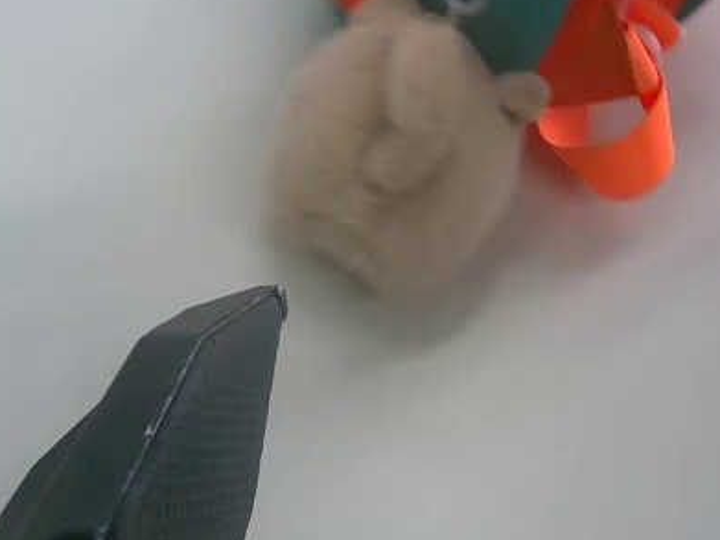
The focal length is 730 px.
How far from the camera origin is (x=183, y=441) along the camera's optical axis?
7.0 cm

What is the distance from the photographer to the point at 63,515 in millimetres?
61

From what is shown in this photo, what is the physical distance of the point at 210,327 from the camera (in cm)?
8.1

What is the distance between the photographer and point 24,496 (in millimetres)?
65

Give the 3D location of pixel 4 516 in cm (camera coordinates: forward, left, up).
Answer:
(6.5, 2.9, -2.1)

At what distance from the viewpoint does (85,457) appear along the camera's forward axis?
0.215 feet

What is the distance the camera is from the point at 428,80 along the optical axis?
181 mm

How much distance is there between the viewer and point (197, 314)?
88 millimetres

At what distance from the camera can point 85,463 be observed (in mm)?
65

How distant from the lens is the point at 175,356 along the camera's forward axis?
0.247 ft
